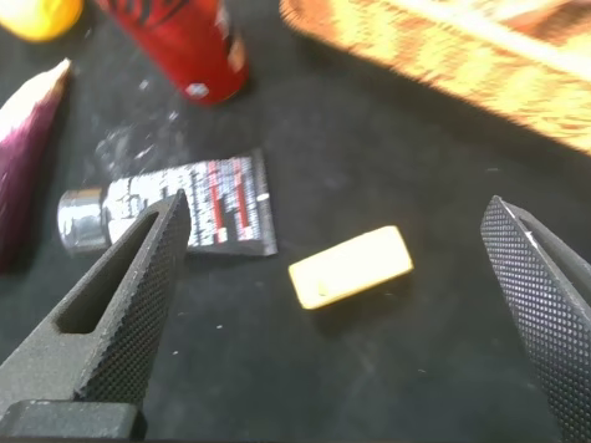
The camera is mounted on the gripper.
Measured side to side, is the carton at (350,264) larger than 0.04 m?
no
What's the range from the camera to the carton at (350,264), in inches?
8.9 in
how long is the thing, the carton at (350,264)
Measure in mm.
66 mm
